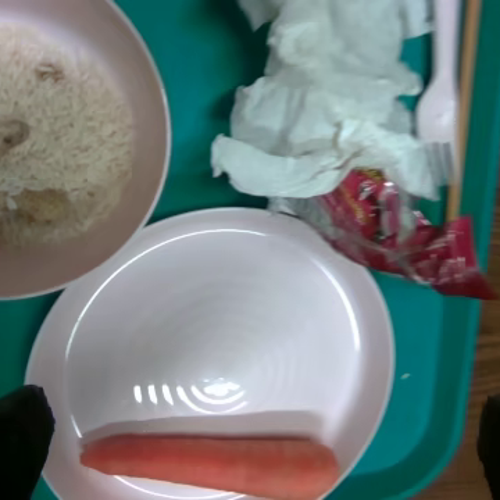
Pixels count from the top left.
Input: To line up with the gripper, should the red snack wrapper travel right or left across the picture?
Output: left
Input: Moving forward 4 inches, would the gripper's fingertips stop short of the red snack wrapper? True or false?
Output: true
